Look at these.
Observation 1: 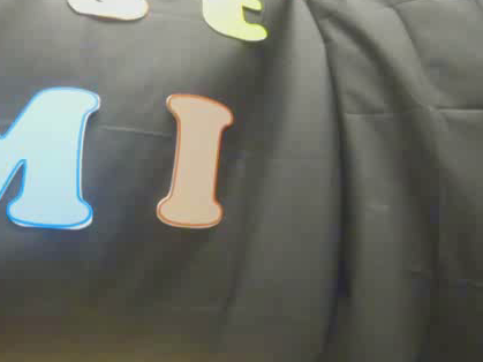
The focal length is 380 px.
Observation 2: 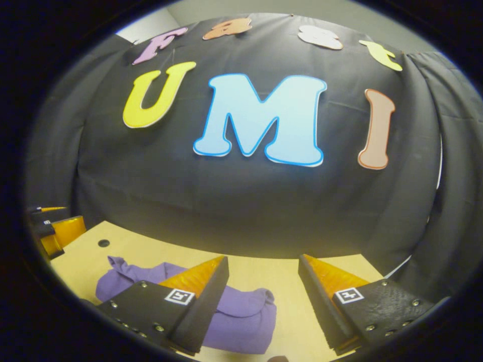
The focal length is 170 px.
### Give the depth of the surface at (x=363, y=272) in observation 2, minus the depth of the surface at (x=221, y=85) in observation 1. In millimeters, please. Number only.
-491

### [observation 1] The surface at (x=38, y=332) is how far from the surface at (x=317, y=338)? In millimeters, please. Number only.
623

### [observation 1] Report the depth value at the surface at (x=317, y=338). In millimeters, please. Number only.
798

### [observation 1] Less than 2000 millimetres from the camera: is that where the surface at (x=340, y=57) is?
Yes.

